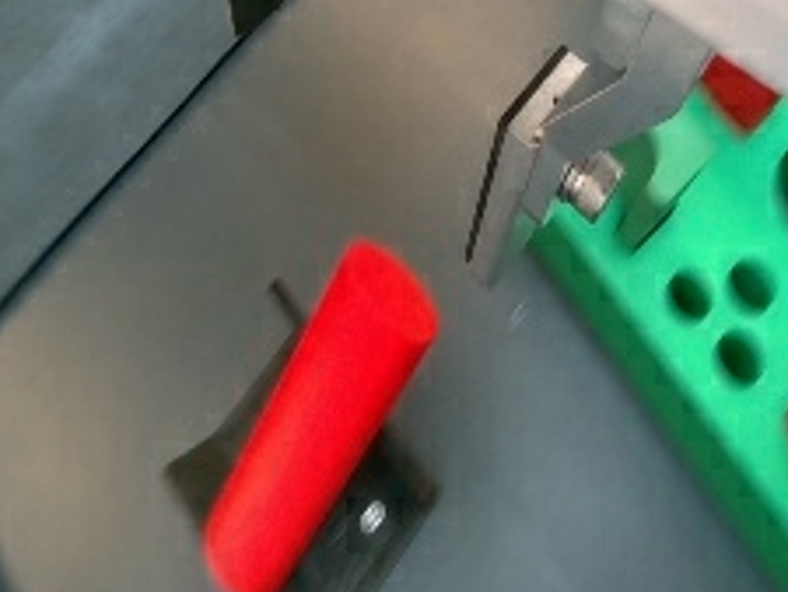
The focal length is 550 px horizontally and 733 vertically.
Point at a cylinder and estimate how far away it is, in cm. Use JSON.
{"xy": [372, 324], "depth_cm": 23.0}
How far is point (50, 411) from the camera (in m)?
0.376
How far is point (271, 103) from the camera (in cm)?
42.6
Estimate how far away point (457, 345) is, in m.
0.352
